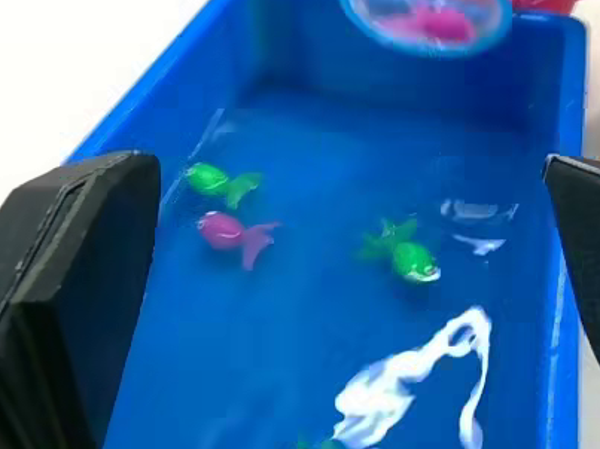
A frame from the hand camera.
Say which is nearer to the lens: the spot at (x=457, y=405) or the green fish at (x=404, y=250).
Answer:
When the spot at (x=457, y=405) and the green fish at (x=404, y=250) are compared by distance to the camera, the closer is the spot at (x=457, y=405).
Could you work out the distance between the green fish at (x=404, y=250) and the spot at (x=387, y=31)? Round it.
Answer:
Between the green fish at (x=404, y=250) and the spot at (x=387, y=31), the distance is 4 inches.
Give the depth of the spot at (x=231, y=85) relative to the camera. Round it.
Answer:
From the viewpoint of this photo, the spot at (x=231, y=85) is 13 inches away.
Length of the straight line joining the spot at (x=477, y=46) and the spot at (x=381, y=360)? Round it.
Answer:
Measured point to point, the spot at (x=477, y=46) and the spot at (x=381, y=360) are 5 inches apart.
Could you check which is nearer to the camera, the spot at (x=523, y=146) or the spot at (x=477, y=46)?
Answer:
Of the spot at (x=523, y=146) and the spot at (x=477, y=46), the one in front from the camera's view is the spot at (x=477, y=46).
